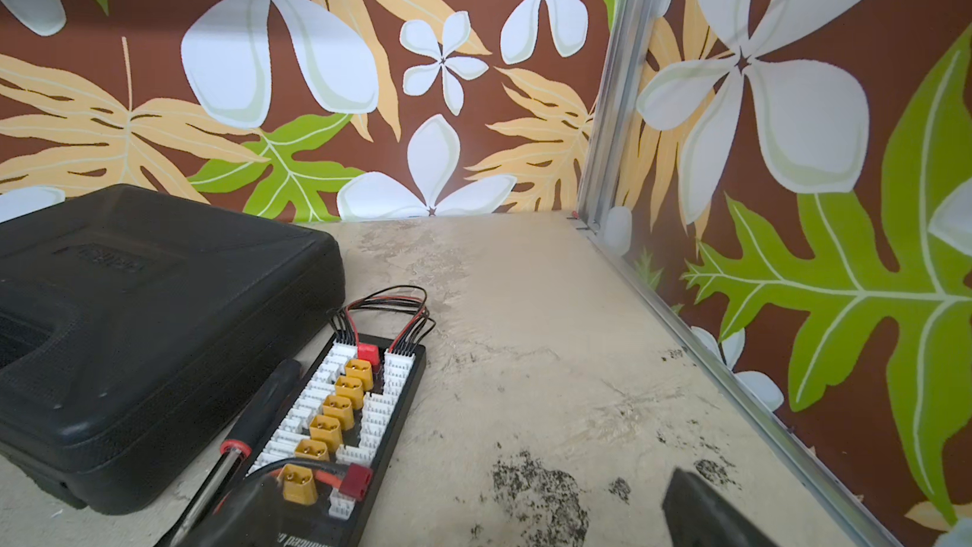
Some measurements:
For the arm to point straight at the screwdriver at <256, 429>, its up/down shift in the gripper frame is 0.081 metres down.
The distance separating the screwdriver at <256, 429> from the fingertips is 0.172 metres.
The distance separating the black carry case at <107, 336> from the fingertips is 0.212 metres.
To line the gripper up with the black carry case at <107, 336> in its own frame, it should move 0.184 metres left and 0.029 metres down.
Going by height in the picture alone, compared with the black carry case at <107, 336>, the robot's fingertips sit lower.
